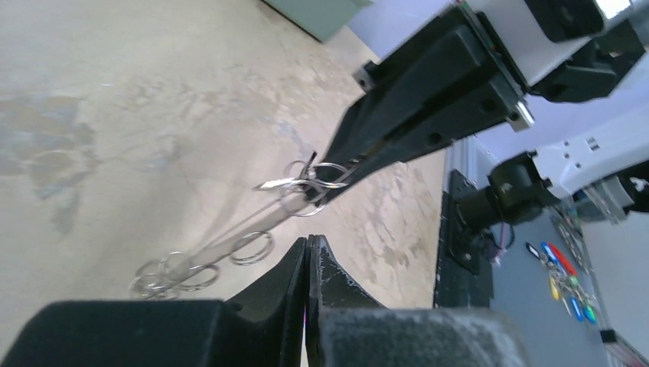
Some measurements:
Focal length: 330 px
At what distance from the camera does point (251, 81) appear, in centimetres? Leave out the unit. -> 40
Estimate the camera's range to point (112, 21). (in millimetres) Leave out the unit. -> 320
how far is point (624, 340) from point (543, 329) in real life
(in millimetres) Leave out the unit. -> 305
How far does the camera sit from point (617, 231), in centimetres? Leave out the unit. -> 203
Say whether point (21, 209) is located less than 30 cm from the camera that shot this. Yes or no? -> Yes
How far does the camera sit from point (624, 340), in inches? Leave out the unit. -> 27
